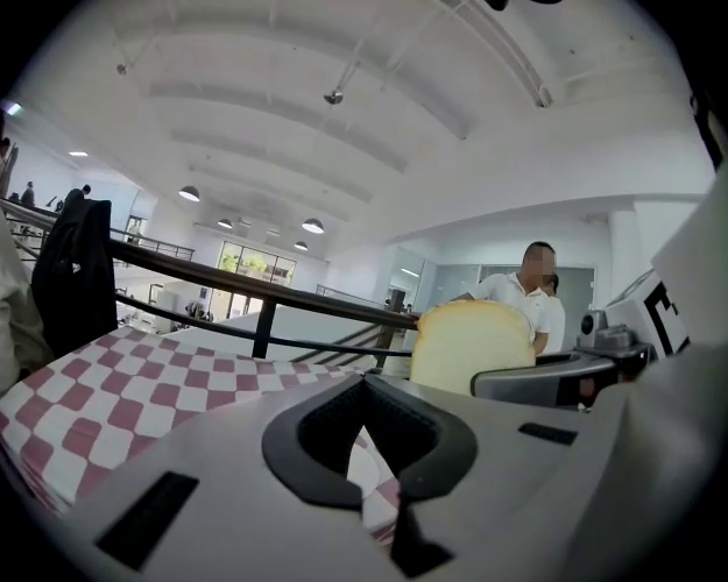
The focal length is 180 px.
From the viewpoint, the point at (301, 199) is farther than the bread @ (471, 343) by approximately 436cm.
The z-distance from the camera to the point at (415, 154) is 263cm.
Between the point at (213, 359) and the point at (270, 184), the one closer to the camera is the point at (213, 359).
